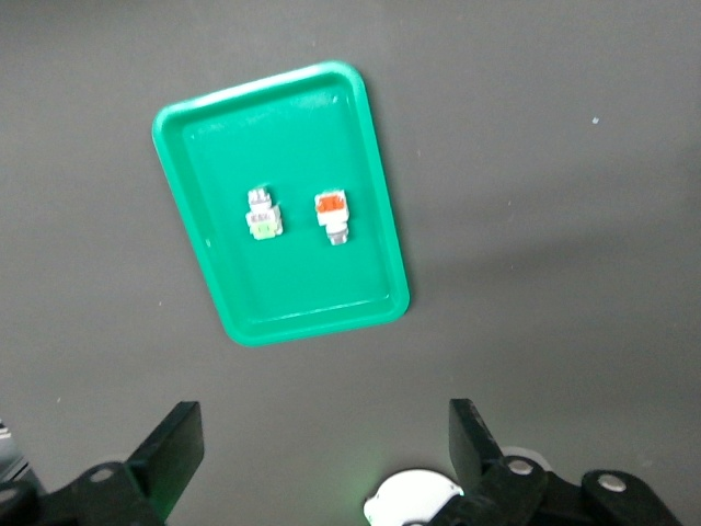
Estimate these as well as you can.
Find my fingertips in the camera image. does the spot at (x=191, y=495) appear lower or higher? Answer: lower
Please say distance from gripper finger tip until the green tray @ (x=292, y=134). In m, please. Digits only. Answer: 0.432
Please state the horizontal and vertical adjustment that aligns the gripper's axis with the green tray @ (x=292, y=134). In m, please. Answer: 0.066 to the left, then 0.195 up
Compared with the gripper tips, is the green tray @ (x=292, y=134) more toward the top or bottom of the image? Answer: top
